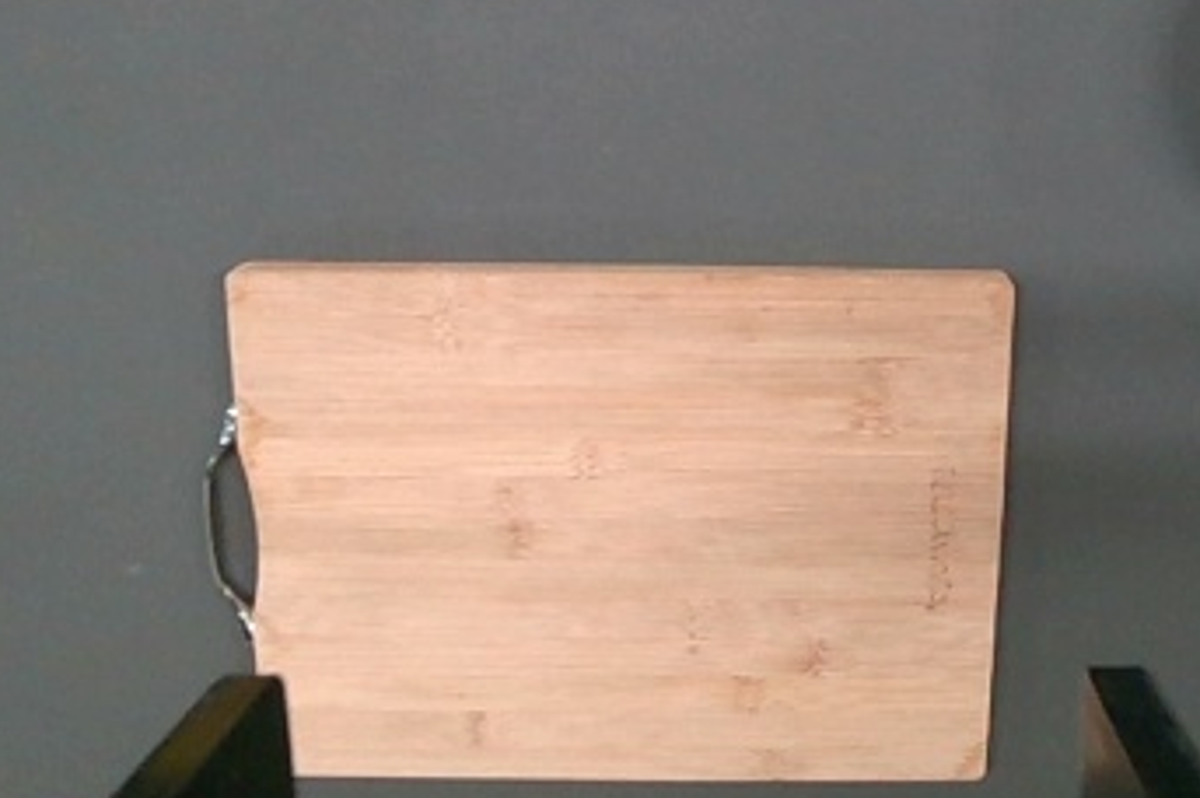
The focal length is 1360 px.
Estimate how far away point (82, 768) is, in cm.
62.5
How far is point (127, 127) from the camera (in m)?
0.56
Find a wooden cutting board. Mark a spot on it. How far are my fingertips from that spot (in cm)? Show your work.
Where the fingertips would meet: at (691, 758), depth ≈ 16.4 cm
Wooden cutting board: at (600, 519), depth ≈ 59.1 cm
Forward = object depth − fingertip depth = 59.1 − 16.4 = 42.7 cm
Right of the fingertips ≈ -6.7 cm
Down from the fingertips ≈ 5.7 cm
Distance = √(forward² + right² + down²) = √(42.7² + (-6.7)² + 5.7²) = 43.6 cm
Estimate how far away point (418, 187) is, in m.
0.57
